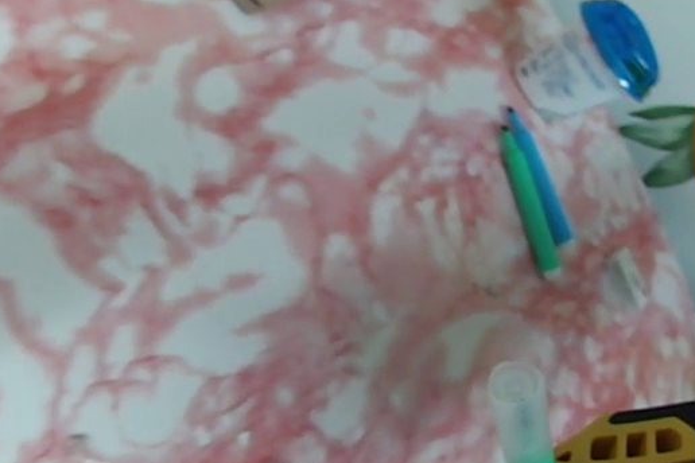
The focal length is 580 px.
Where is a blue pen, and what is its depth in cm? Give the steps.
Location: (551, 205)
Endpoints: (515, 111), (566, 243)
Apparent size = sqrt((566 - 515)^2 + (243 - 111)^2) = 142 px
Actual size: about 11.3 cm
Depth = focal length * actual size / apparent size = 580 * 11.3 / 142 = 46.2 cm
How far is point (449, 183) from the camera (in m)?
0.378
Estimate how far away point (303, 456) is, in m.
0.243
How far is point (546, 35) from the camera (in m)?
0.578
